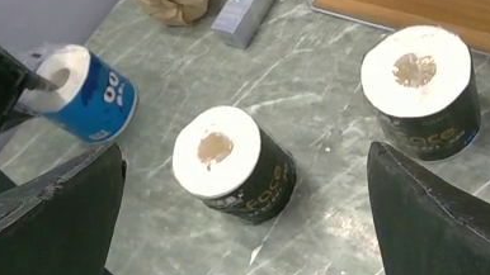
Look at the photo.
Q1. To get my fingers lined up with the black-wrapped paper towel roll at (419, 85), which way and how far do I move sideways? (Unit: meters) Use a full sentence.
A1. Measured sideways from the fingers, the position of the black-wrapped paper towel roll at (419, 85) is 0.145 m right.

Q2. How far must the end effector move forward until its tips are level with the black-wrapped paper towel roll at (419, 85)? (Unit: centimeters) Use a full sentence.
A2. Projected onto the approach axis, the distance from the fingertips to the black-wrapped paper towel roll at (419, 85) comes to 20.9 cm.

